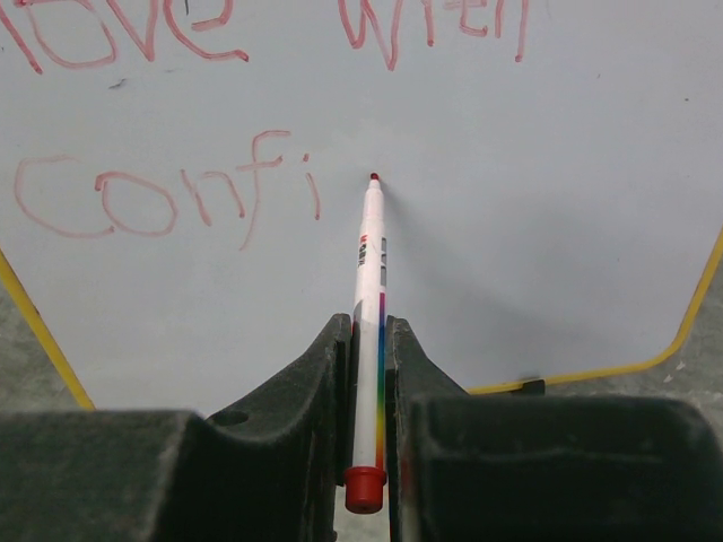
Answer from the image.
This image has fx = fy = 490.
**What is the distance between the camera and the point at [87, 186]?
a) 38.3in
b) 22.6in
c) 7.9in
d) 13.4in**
c

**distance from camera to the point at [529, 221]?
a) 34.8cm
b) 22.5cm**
b

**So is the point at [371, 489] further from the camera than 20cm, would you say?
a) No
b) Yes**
a

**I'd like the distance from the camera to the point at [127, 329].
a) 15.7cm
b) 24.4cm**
b

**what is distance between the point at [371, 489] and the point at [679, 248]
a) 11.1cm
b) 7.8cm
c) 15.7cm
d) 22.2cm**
d

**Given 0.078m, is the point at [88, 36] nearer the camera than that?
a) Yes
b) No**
b

